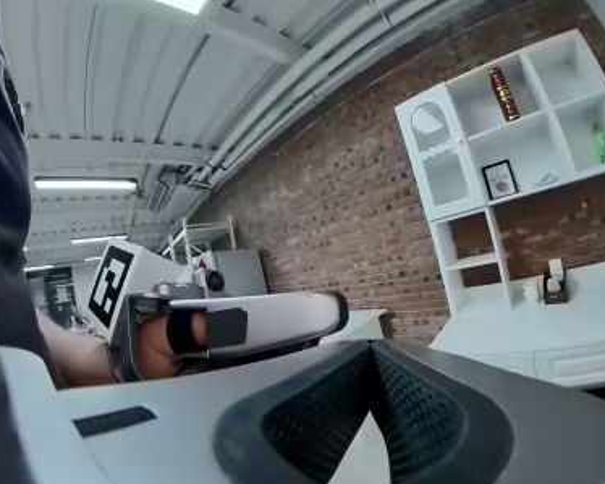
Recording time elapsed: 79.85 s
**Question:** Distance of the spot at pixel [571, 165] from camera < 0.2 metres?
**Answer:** no

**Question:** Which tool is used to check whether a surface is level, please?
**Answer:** A spirit level

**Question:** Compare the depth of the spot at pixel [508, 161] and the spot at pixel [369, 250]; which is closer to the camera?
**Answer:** the spot at pixel [508, 161]

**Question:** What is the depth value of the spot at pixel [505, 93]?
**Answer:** 0.70 metres

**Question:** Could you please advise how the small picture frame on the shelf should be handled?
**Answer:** Grip it gently by its edges and keep it upright, since its front could be fragile.

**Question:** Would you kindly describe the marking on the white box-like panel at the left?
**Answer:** It has a bold black-and-white square marker pattern, like a fiducial tag.

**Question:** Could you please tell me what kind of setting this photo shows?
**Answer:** It shows an indoor room with a high ceiling, exposed pipes and strip lights.

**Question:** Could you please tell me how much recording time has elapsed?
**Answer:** 79.85 s

